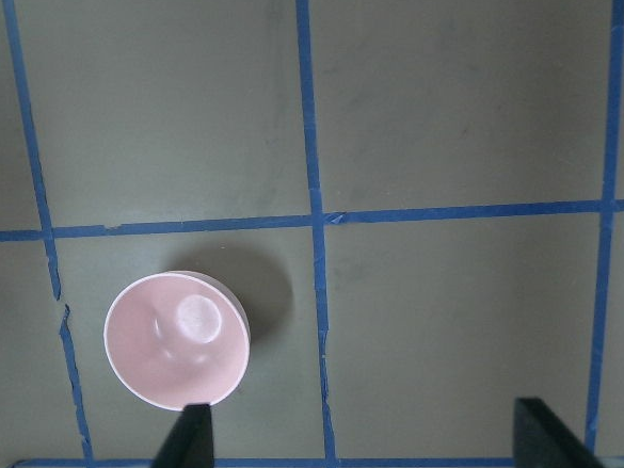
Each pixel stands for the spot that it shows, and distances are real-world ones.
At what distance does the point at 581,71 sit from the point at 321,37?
7.92 inches

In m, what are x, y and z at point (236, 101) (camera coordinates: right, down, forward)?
(-0.062, -0.108, 0.404)

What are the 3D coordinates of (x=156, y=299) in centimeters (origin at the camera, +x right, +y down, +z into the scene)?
(-13.7, 5.7, 43.8)

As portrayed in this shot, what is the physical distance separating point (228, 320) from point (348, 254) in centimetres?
12.3

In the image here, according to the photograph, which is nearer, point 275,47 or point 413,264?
point 275,47

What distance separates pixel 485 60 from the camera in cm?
37.8

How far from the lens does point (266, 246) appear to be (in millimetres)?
430

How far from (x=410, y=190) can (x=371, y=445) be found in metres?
0.24

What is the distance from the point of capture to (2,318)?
471 millimetres

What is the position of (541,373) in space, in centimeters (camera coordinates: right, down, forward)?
(20.1, 12.3, 43.0)

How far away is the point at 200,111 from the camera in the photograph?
0.41m

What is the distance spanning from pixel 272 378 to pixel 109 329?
150 mm

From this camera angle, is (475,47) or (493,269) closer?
(475,47)

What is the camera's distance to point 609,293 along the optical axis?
1.339 feet

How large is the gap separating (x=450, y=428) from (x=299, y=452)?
144 millimetres

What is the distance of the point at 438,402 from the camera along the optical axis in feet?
1.46

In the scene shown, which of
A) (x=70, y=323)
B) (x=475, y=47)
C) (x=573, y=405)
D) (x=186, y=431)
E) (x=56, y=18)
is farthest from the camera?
(x=70, y=323)

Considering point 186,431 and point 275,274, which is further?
point 275,274

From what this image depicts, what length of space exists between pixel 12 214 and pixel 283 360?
0.28m

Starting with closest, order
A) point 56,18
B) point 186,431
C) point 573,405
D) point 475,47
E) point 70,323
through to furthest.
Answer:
point 186,431 → point 475,47 → point 56,18 → point 573,405 → point 70,323

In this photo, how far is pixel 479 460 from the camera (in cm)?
45.5

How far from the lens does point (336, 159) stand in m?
0.41

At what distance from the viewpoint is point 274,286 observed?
438mm
